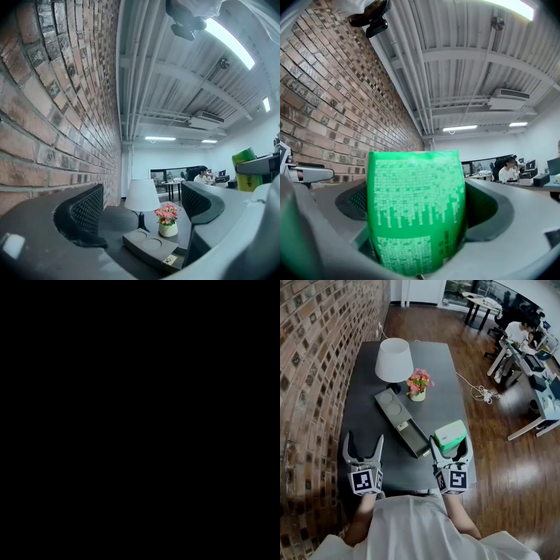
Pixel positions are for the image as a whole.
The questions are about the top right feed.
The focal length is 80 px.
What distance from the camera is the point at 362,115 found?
58.2 cm

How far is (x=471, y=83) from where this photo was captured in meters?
1.535

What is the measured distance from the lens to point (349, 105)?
45.1 cm

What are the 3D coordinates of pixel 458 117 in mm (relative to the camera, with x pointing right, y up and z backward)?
(1344, 767, -2679)

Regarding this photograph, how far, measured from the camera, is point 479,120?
105.06 inches

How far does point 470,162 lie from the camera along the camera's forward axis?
3.249 metres

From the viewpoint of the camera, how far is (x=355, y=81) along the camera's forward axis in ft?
1.532

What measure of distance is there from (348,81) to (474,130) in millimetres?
3858

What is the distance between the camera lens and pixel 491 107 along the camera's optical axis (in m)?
1.791

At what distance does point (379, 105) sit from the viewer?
808 millimetres

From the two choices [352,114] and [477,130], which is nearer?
[352,114]

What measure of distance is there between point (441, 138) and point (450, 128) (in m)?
0.877

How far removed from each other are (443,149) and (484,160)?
6.247 feet

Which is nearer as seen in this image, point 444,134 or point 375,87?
point 375,87

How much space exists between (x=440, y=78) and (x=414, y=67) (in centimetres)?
81.2

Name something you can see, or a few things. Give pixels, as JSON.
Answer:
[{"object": "pack", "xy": [415, 207]}]

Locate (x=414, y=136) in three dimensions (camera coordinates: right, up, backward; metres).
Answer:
(-0.146, 0.100, -2.301)

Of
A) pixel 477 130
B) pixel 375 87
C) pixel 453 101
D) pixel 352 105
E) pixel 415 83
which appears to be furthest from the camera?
pixel 477 130
